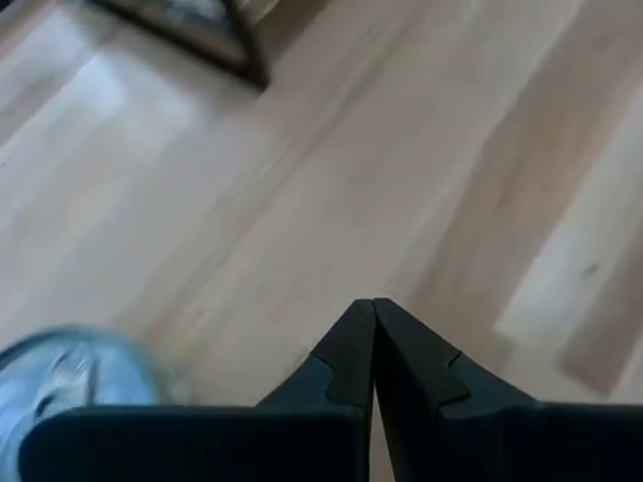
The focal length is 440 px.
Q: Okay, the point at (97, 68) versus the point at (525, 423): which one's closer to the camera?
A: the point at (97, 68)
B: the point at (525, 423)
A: B
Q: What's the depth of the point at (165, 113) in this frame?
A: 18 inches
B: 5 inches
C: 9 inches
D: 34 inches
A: C
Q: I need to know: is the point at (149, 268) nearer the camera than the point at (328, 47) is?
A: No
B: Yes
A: B
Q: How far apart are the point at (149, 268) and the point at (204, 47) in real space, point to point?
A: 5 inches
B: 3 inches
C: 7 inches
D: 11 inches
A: A
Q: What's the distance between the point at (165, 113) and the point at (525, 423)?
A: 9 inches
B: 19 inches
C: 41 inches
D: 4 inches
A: A
